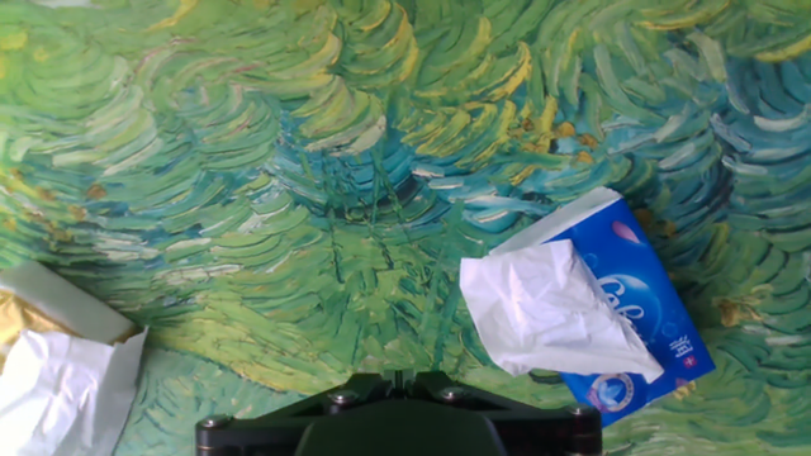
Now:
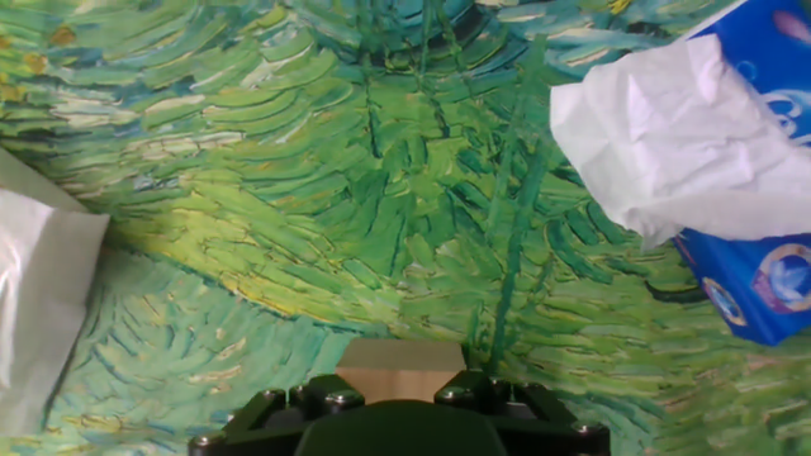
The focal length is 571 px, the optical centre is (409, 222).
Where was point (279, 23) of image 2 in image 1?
[265, 186]
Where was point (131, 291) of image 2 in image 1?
[167, 375]
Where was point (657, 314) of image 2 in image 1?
[534, 391]
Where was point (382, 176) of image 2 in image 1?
[344, 296]
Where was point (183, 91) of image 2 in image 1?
[194, 235]
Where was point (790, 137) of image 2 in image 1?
[614, 308]
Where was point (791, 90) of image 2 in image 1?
[619, 274]
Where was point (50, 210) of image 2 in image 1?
[113, 349]
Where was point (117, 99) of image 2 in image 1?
[143, 240]
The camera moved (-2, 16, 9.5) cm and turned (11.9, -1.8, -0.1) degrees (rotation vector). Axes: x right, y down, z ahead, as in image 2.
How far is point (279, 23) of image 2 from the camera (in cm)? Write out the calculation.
Same point in image 1: (265, 186)
Lens distortion: small
Without the rotation = (265, 186) rotated by (-11.9, 1.8, 0.1) degrees = (283, 305)
Parallax in y = 305 - 23 = 282 px
Pixels from centre = 305 - 222 = 83 px
Depth = (focal length × move down - pixels from centre × move ahead) / parallax = (571 × 16 - 83 × 9.5) / 282 = (9136 - 788.5) / 282 = 8347.5 / 282 = 29.6 cm
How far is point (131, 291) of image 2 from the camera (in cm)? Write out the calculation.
Same point in image 1: (167, 375)
Lens distortion: small
Without the rotation = (167, 375) rotated by (-11.9, 1.8, 0.1) degrees = (169, 508)
Parallax in y = 508 - 291 = 217 px
Pixels from centre = 508 - 222 = 286 px
Depth = (focal length × move down - pixels from centre × move ahead) / parallax = (571 × 16 - 286 × 9.5) / 217 = (9136 - 2717) / 217 = 6419 / 217 = 29.6 cm
